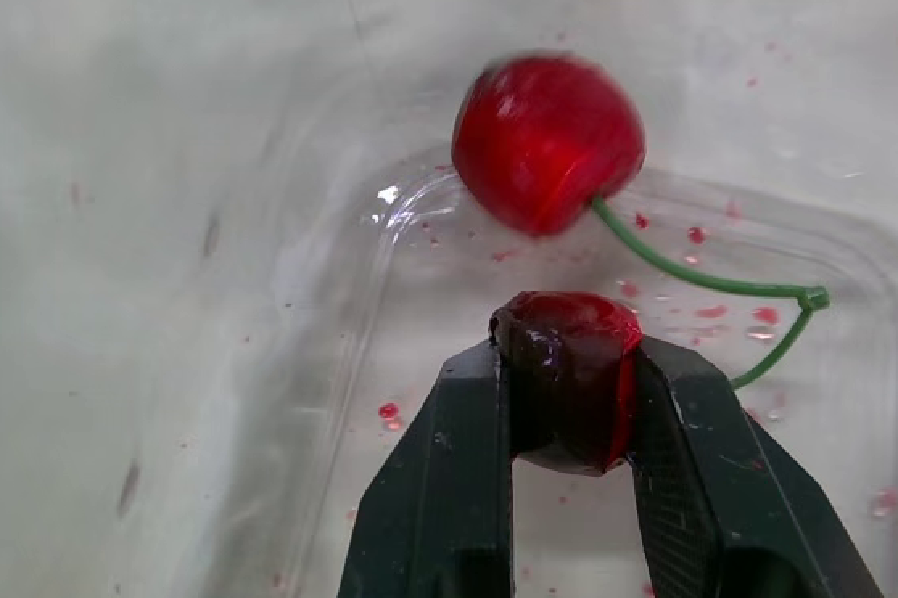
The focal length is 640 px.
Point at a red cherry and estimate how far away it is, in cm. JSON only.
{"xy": [547, 135], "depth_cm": 10.8}
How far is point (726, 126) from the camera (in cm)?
13.2
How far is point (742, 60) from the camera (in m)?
0.137
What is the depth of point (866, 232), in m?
0.126
